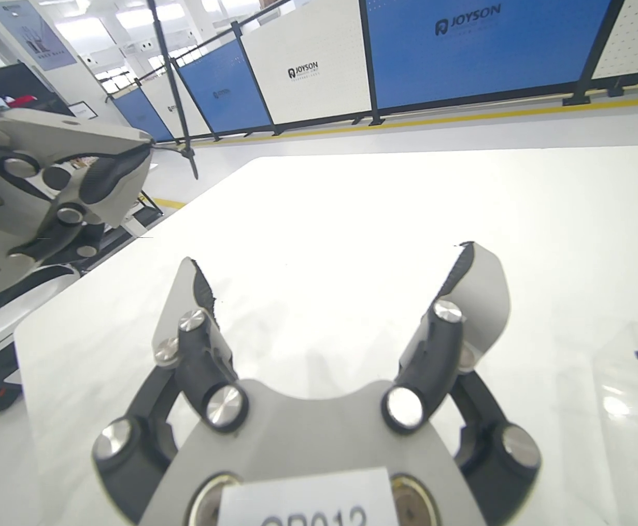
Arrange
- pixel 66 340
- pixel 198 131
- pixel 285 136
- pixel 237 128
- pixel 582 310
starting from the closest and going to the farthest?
pixel 582 310, pixel 66 340, pixel 285 136, pixel 237 128, pixel 198 131

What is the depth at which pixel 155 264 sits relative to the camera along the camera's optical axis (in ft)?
1.298

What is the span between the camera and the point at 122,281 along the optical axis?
0.387m

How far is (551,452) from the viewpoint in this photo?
13.5cm

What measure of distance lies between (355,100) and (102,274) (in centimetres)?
250.7

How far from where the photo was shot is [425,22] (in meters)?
1.538

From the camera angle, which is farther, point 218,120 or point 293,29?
point 218,120

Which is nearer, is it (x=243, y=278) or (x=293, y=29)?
(x=243, y=278)

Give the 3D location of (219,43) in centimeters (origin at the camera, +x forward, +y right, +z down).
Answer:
(245.6, -110.6, -248.5)

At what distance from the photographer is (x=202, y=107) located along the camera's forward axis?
10.089 feet

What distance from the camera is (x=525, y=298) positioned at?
0.631 feet

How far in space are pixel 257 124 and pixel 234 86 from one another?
454mm

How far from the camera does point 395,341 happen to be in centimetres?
20.1

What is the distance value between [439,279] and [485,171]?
0.205 meters

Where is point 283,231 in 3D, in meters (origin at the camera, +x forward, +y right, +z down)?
(0.357, -0.050, -0.051)

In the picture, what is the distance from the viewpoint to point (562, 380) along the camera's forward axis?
0.153m

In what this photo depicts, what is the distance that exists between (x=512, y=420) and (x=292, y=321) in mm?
179
